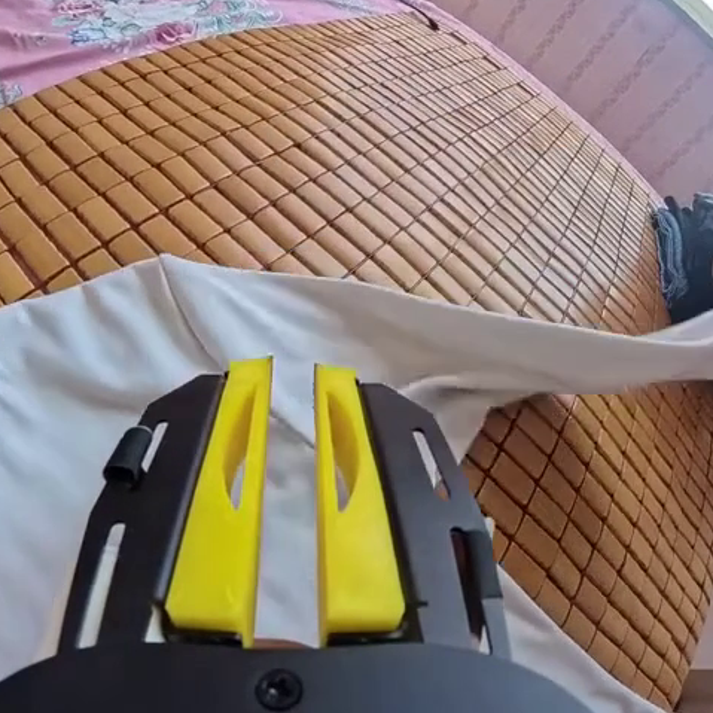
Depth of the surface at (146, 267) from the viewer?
9.3 inches
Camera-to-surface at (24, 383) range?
7.2 inches
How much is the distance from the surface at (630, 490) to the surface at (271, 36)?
25.7 inches
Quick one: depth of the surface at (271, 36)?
17.5 inches
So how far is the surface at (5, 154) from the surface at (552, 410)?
19.7 inches
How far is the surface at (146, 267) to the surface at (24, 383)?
4.0 inches
